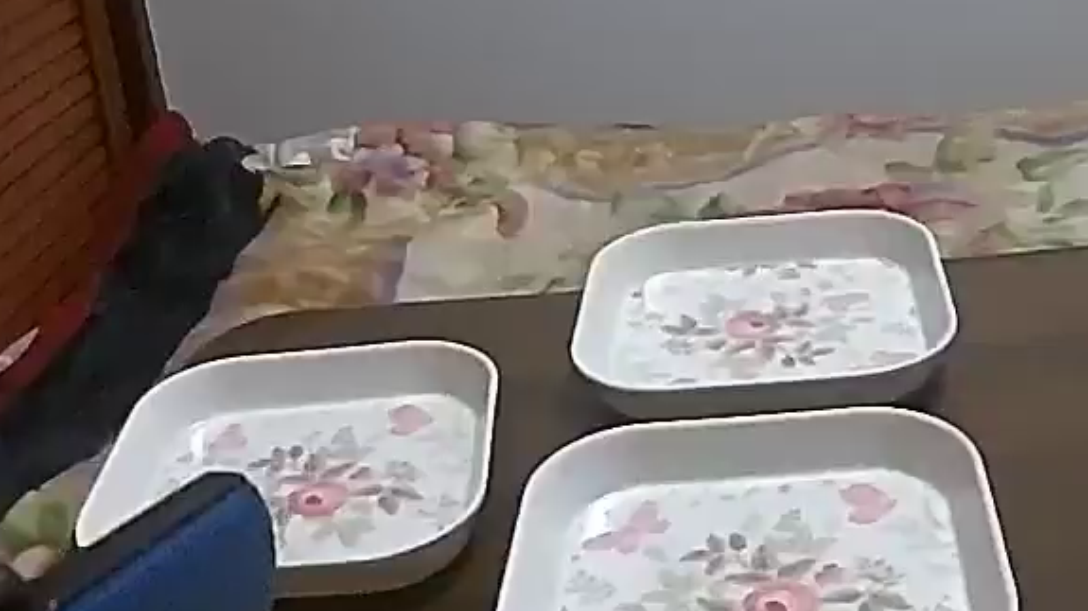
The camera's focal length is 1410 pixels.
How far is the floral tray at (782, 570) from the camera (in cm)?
43.5
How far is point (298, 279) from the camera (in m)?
1.26
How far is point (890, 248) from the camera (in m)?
0.64
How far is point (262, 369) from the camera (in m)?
0.56
